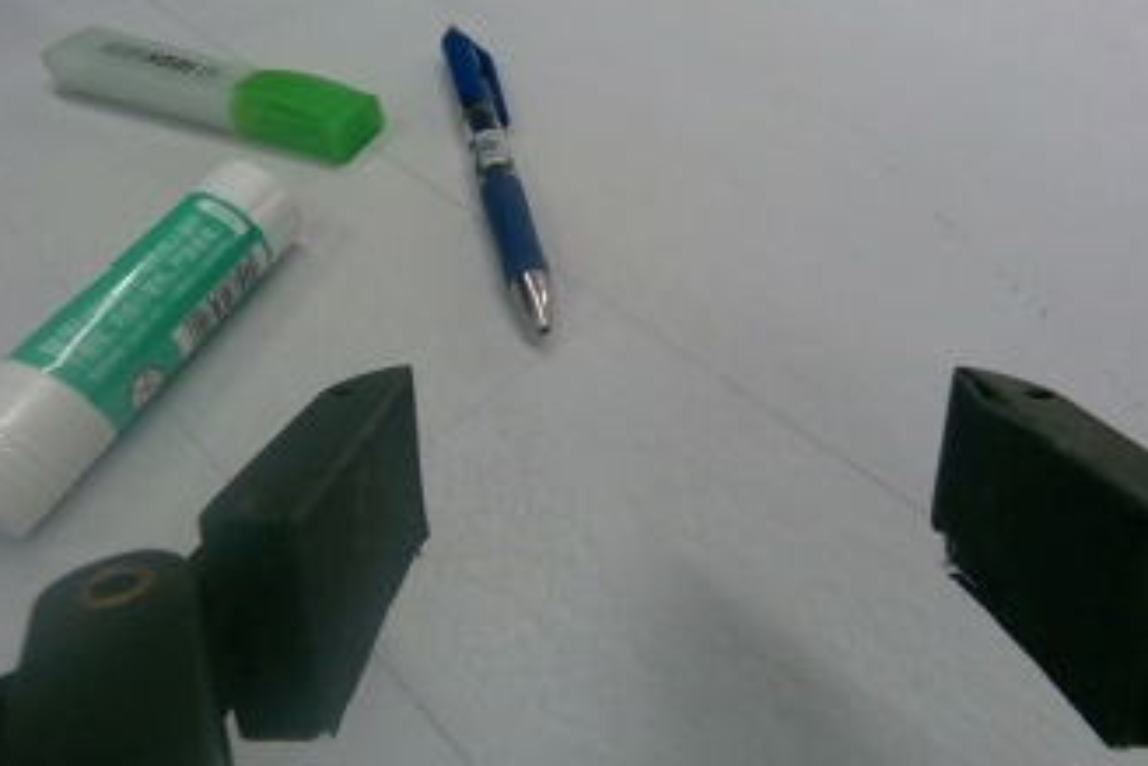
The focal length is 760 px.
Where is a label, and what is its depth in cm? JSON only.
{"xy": [124, 330], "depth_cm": 15.8}
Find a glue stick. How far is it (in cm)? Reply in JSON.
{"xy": [15, 438], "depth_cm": 14.2}
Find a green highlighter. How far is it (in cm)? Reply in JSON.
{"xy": [288, 110], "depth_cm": 22.5}
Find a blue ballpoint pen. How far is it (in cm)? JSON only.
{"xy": [474, 75], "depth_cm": 24.6}
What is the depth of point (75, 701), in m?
0.050
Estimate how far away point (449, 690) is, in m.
0.134
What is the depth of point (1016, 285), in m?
0.196
